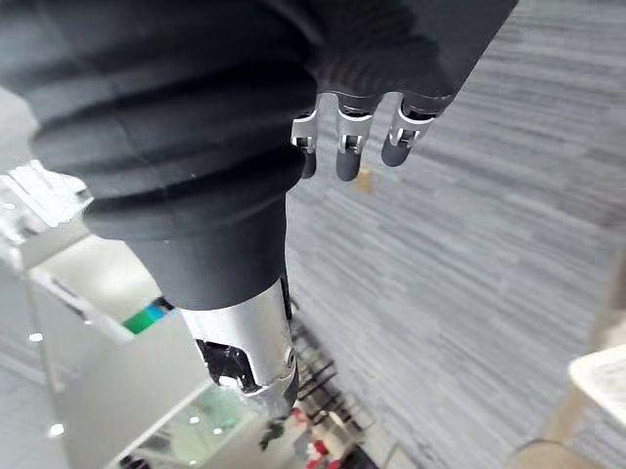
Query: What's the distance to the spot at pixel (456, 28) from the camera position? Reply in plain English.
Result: About 9.6 centimeters from the camera.
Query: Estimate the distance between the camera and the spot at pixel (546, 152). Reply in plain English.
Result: Approximately 66.5 centimeters.
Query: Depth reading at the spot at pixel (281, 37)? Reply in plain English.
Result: Estimated at 6.5 centimeters.
